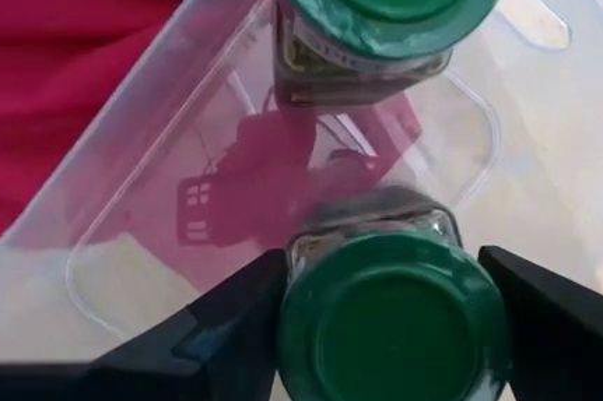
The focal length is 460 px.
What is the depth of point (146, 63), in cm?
16.8
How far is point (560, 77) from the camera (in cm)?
20.6
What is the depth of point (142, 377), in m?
0.047
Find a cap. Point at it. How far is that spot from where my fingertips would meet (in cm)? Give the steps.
Where the fingertips would meet: at (380, 273), depth ~ 10.9 cm
Cap: at (307, 343), depth ~ 8.1 cm
Ahead = object depth - fingertip depth = 8.1 - 10.9 = -2.8 cm
Right of the fingertips ~ -1.6 cm
Down from the fingertips ~ 0.8 cm
Straight-line distance = sqrt(ahead**2 + right**2 + down**2) = sqrt((-2.8)**2 + (-1.6)**2 + 0.8**2) = 3.3 cm
